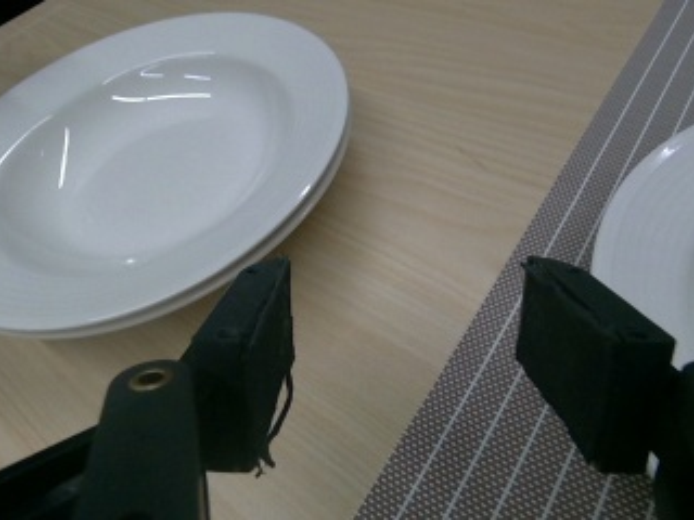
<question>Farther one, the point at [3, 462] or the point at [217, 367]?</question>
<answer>point at [3, 462]</answer>
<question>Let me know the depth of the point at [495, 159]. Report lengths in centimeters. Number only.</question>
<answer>23.6</answer>
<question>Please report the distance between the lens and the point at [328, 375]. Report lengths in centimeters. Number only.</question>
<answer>18.7</answer>
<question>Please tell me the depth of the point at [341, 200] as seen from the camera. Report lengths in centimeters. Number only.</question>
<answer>24.0</answer>
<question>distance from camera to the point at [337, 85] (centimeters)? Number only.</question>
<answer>22.6</answer>
